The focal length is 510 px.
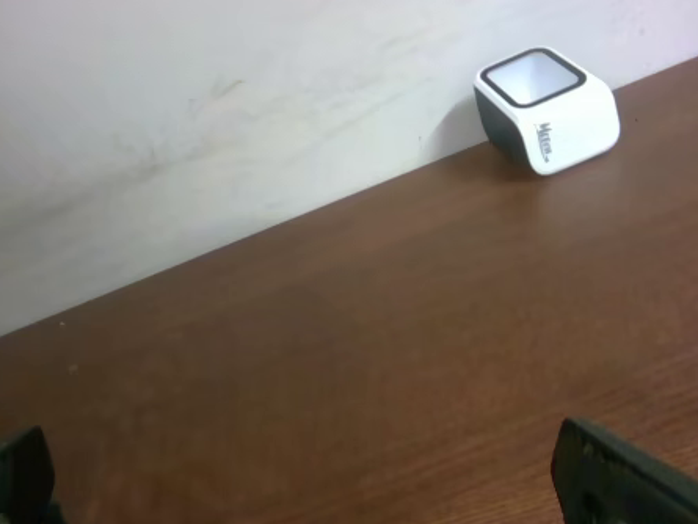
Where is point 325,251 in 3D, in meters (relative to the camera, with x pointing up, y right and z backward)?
(0.010, -0.026, -0.531)

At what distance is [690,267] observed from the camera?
0.35m

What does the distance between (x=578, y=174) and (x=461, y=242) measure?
0.434ft

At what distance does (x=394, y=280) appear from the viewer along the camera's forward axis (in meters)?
0.45

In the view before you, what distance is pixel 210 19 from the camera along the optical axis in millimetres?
526

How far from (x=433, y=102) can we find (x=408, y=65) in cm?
5.2

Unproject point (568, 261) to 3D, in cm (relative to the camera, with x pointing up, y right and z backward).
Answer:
(0.0, 16.1, -39.0)

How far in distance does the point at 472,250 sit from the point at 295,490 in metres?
0.25

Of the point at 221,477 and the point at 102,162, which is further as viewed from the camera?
the point at 102,162

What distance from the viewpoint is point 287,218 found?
63.7cm

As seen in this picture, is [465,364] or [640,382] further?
[465,364]

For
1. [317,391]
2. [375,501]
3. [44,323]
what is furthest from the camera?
[44,323]

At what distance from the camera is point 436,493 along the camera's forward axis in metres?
0.27

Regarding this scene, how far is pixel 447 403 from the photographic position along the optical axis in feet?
1.03

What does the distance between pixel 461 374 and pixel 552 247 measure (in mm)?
144

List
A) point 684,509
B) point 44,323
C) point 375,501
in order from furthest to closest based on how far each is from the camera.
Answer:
point 44,323 → point 375,501 → point 684,509

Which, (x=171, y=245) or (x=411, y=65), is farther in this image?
(x=171, y=245)

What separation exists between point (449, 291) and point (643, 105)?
1.089 feet

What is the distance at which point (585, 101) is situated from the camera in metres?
0.48

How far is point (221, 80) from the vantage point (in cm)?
55.4

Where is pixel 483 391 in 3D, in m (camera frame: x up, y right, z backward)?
(-0.078, 0.081, -0.314)

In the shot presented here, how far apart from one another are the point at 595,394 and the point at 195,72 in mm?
486

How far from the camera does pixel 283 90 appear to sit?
0.57m
